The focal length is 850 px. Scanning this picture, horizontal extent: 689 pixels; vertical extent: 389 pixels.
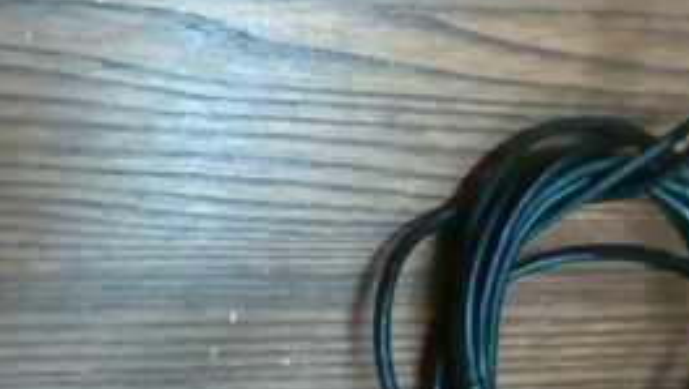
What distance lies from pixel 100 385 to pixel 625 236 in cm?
16.2

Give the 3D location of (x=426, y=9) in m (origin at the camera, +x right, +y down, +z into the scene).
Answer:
(0.023, -0.052, 0.240)

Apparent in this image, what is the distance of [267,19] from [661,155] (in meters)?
0.127

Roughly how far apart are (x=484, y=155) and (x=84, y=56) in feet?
0.372

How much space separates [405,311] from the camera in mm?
242

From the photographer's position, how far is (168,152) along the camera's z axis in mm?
218

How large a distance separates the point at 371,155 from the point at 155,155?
0.059 m

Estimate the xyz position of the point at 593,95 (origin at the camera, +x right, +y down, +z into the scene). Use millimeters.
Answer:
(76, -30, 259)

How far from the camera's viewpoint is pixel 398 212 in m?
0.240

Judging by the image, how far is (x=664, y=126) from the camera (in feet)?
0.881

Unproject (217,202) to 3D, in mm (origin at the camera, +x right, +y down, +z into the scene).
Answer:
(-33, 2, 223)

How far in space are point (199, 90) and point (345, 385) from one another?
0.090m

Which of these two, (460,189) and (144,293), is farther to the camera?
(460,189)

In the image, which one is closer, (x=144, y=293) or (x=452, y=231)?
(x=144, y=293)

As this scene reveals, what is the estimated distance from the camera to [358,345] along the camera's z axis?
238 mm

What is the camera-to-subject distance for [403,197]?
0.240 m

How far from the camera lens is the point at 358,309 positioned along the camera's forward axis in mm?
237

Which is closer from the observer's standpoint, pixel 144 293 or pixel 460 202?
pixel 144 293

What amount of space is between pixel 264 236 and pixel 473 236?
5.8cm

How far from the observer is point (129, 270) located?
0.710 feet

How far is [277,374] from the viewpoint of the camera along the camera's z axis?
0.231 m
